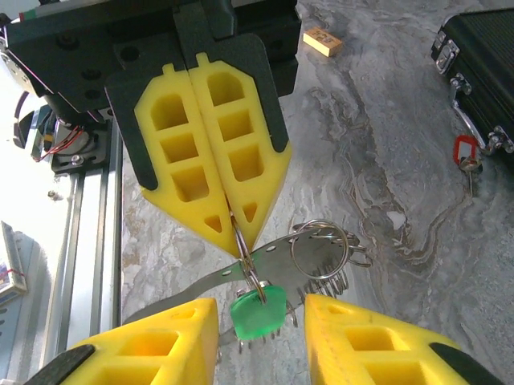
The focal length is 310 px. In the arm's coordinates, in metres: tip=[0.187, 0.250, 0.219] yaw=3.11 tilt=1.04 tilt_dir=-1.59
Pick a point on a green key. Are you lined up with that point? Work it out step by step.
Green key: pixel (255, 318)
Spot straight below the gripper: (263, 325)
Gap right in the image ~ -0.002 m
Gap up in the image ~ 0.003 m
Image right, in the arm's axes = (cos(yaw), sin(yaw)) = (cos(3.11), sin(3.11)) = (-1.000, 0.032)
Image up, in the arm's axes = (-sin(yaw), cos(yaw)) = (-0.032, -1.000)
Move = gap right * image right + gap up * image up = -0.002 * (-1.000, 0.032) + 0.003 * (-0.032, -1.000) = (0.002, -0.003) m
Goal = tip + move = (0.187, 0.250) + (0.002, -0.003) = (0.189, 0.247) m
Length of the move = sqrt(0.002**2 + (-0.003)**2) = 0.004 m
Lined up (within 0.02 m)? 0.004 < 0.02, so yes
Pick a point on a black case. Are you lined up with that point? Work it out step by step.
Black case: pixel (474, 44)
Spot straight below the gripper: (263, 325)
Gap right in the image ~ 0.261 m
Gap up in the image ~ 0.338 m
Image right, in the arm's axes = (cos(yaw), sin(yaw)) = (cos(3.11), sin(3.11)) = (-1.000, 0.032)
Image up, in the arm's axes = (-sin(yaw), cos(yaw)) = (-0.032, -1.000)
Move = gap right * image right + gap up * image up = 0.261 * (-1.000, 0.032) + 0.338 * (-0.032, -1.000) = (-0.272, -0.330) m
Goal = tip + move = (0.187, 0.250) + (-0.272, -0.330) = (-0.085, -0.080) m
Length of the move = sqrt((-0.272)**2 + (-0.330)**2) = 0.428 m
Lined up (within 0.02 m)? 0.428 >= 0.02, so no
